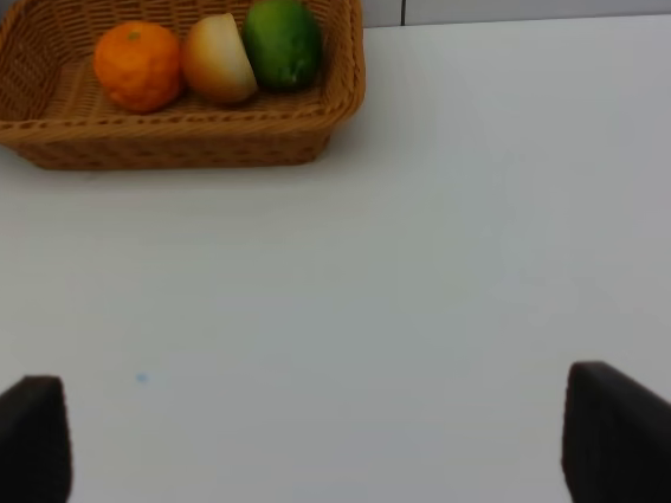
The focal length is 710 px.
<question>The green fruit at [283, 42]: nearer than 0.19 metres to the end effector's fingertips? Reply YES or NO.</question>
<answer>NO</answer>
